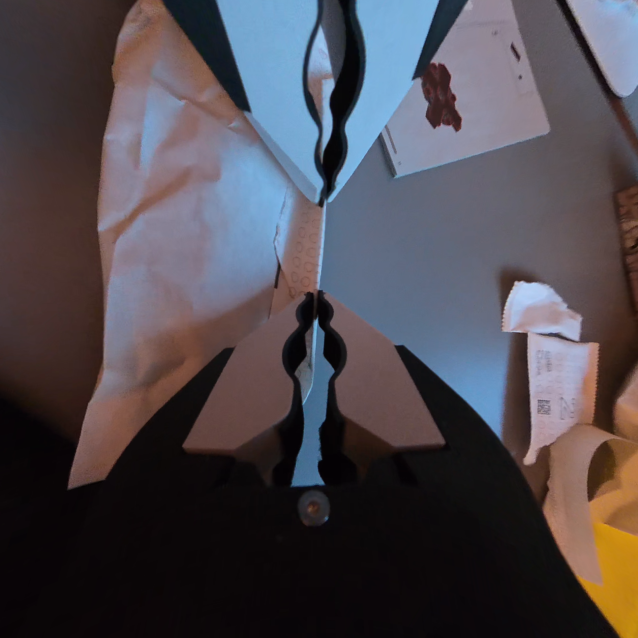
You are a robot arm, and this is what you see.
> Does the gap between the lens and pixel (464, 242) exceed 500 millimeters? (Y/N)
N.
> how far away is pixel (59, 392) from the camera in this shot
11.9 centimeters.
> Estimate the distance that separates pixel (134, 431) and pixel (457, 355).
20.0 centimeters.
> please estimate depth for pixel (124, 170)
11.8 centimeters.
